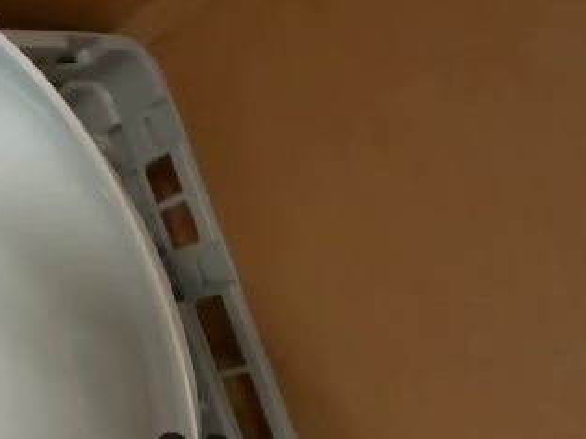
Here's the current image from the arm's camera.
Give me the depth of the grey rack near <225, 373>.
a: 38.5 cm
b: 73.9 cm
a
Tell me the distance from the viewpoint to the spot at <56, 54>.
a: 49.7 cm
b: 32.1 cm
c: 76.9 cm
b
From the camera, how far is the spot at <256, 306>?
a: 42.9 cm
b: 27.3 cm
a
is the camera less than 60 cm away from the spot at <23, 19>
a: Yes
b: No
a
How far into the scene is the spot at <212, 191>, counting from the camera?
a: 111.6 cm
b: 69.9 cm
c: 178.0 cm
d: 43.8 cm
d
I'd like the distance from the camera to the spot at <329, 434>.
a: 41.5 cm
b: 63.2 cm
a
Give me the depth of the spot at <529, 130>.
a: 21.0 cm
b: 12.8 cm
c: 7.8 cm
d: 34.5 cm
d
